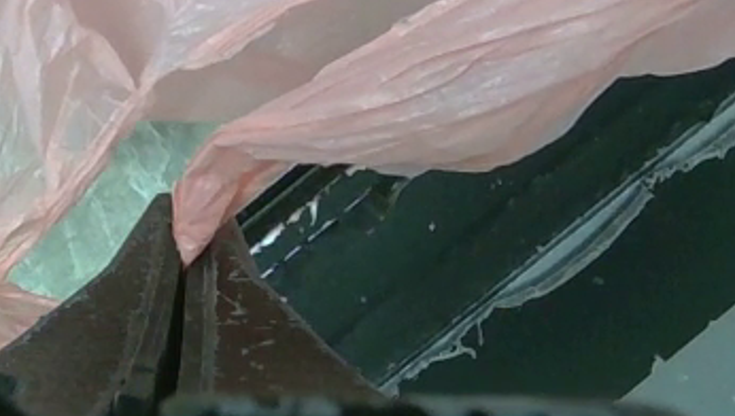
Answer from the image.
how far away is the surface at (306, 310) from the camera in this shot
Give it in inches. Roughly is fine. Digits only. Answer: 12
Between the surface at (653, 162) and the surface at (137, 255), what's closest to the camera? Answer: surface at (137, 255)
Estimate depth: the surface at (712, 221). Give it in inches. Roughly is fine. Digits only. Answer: 12
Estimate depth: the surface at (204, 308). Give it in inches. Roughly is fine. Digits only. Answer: 4
